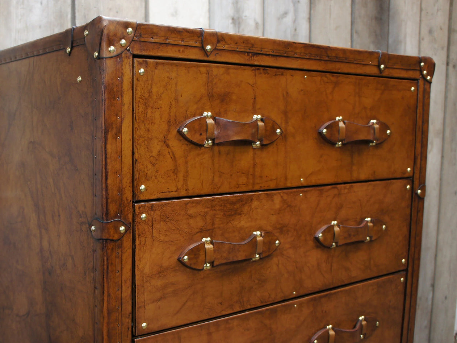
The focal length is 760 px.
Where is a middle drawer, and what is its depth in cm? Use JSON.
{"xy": [264, 259], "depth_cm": 145.2}
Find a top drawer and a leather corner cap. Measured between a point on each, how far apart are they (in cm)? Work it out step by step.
Top drawer: pixel (276, 104), depth ≈ 142.0 cm
Leather corner cap: pixel (108, 36), depth ≈ 121.6 cm
Offset across the image ≈ 30.2 cm
Depth offset = 142.0 − 121.6 = 20.4 cm
Distance = √(offset across the image² + depth offset²) = √(30.2² + 20.4²) = 36.4 cm
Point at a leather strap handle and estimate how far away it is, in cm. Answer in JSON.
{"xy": [229, 131], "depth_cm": 134.7}
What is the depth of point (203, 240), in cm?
135.6
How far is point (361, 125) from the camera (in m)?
1.544
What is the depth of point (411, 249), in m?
1.715
